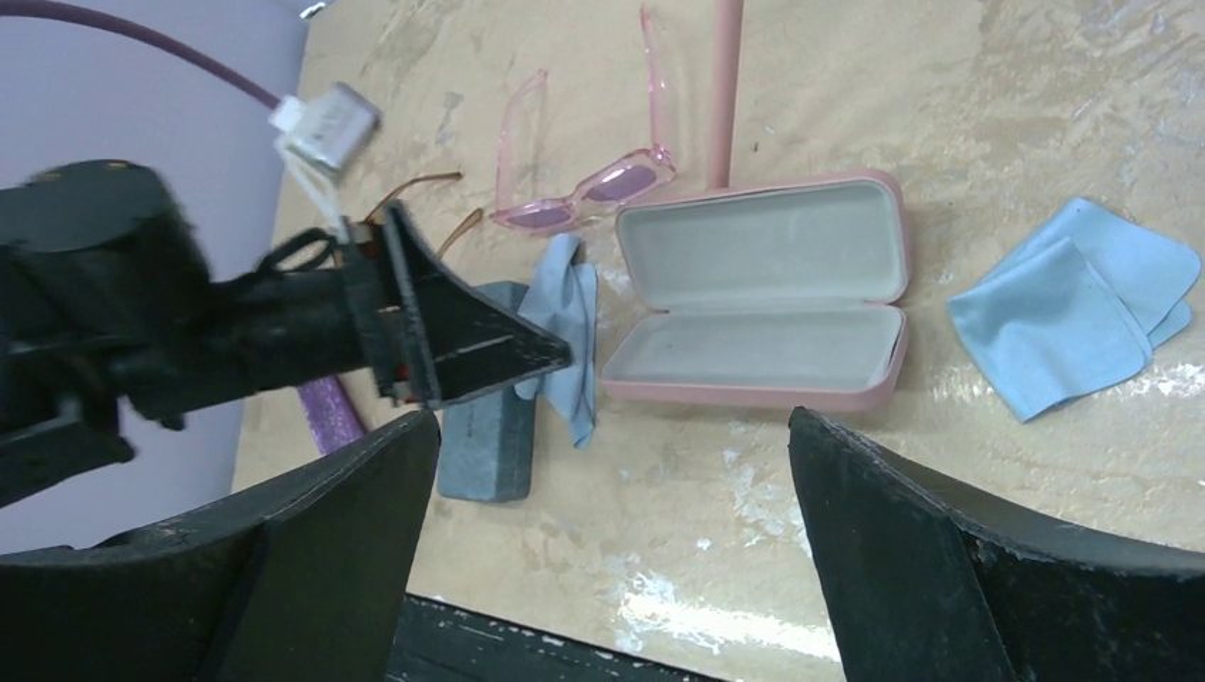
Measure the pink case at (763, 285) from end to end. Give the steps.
Actual size ≈ 16.1 cm
Edge pixels: (632, 279), (901, 293)
Size in the image = √((901 - 632)² + (293 - 279)²) = 269 px
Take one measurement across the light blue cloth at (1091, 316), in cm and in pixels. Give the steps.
Actual size ≈ 7.2 cm
Edge pixels: (1028, 239), (1136, 371)
Size in the image = √((1136 - 1028)² + (371 - 239)²) = 171 px
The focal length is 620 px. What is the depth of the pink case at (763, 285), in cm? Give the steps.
Distance = focal length × actual size / size in the image = 620 × 16.1 / 269 = 37.1 cm
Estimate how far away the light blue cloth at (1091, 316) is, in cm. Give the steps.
Distance = focal length × actual size / size in the image = 620 × 7.2 / 171 = 26.1 cm
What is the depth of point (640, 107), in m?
0.452
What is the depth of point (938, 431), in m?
0.297
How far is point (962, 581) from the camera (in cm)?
7.5
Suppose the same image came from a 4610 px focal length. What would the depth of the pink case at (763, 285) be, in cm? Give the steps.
Distance = focal length × actual size / size in the image = 4610 × 16.1 / 269 = 275.9 cm
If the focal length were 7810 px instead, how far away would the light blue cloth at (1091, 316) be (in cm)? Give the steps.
Distance = focal length × actual size / size in the image = 7810 × 7.2 / 171 = 328.8 cm
